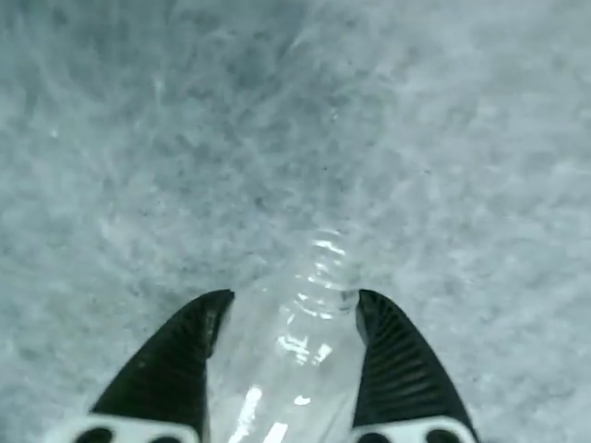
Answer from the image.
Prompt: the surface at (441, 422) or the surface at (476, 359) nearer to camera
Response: The surface at (441, 422)

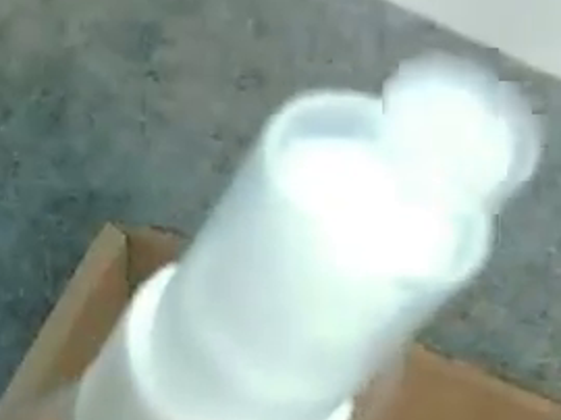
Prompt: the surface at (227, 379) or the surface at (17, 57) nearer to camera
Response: The surface at (227, 379)

